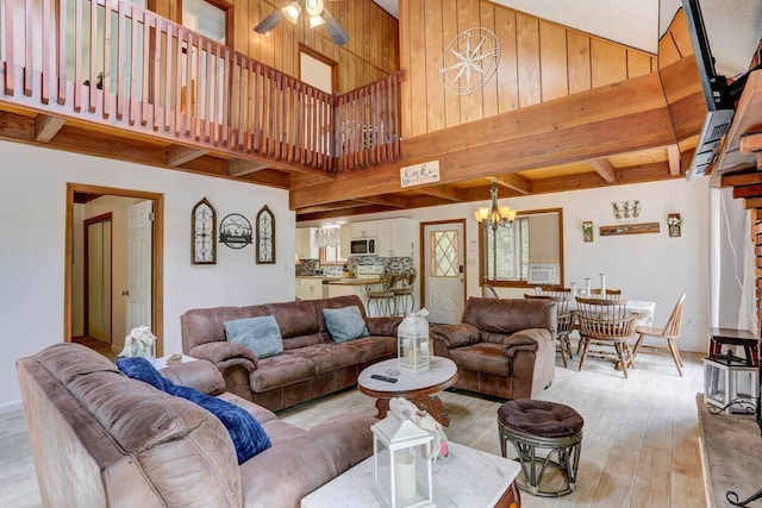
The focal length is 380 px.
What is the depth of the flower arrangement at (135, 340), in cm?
236.3
